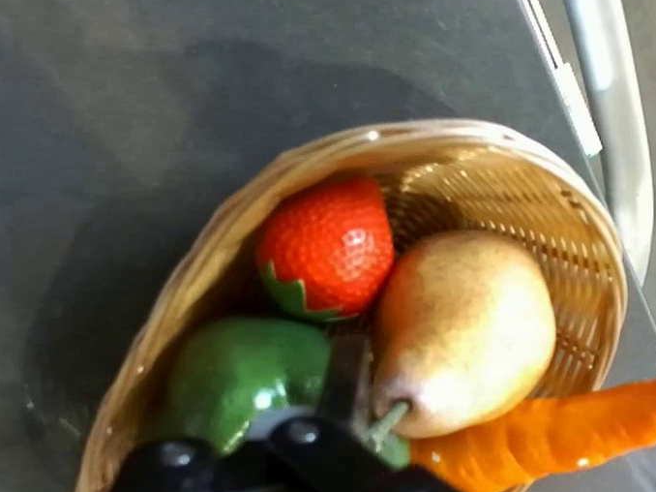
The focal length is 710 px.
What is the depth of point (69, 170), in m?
0.23
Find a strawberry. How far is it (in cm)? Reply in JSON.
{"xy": [325, 238], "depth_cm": 21.4}
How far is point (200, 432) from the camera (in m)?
0.20
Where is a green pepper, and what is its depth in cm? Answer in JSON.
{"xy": [252, 359], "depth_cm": 20.6}
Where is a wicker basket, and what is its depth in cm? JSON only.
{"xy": [466, 175], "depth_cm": 23.8}
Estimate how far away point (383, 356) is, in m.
0.21
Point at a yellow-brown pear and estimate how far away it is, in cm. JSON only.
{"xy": [462, 316], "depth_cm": 20.8}
